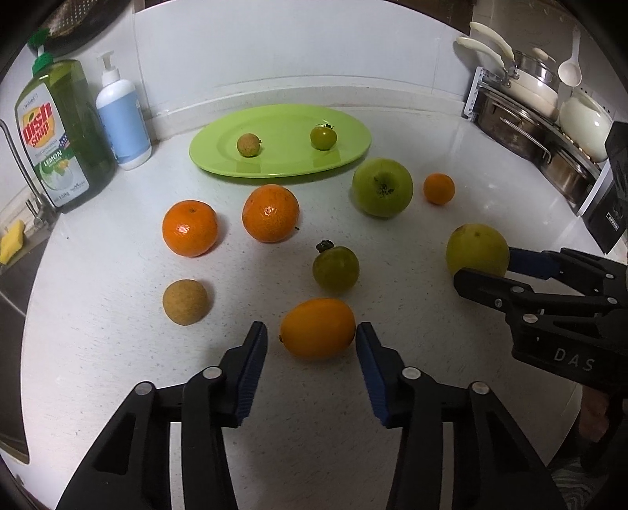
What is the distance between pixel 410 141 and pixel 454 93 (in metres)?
0.366

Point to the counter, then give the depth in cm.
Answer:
(118, 353), 11.8 cm

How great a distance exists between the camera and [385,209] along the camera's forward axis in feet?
0.572

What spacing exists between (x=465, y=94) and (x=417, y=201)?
21.90 inches

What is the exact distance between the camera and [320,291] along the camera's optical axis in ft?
0.503

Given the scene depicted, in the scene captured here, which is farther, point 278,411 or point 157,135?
point 157,135

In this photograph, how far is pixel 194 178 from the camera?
0.749 ft

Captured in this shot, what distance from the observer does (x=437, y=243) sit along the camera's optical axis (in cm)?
18.3

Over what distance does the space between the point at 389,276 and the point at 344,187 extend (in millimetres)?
102

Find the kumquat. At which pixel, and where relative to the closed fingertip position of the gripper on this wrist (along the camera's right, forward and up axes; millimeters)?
(317, 328), offset (3, -21, 6)

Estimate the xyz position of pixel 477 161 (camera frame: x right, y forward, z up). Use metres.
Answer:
(0.273, 0.298, 0.173)

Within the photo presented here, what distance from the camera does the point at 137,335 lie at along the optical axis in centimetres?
12.7

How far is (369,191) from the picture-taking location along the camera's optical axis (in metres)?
0.170

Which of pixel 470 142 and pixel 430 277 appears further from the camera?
pixel 470 142

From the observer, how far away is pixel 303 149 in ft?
0.828

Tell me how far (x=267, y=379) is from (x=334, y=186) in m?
0.176

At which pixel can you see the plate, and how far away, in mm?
(275, 165), 223 mm

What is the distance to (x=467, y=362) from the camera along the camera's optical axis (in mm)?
124

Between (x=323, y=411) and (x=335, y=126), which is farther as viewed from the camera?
(x=335, y=126)

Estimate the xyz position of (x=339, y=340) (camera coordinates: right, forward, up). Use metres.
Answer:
(0.014, 0.111, -0.035)
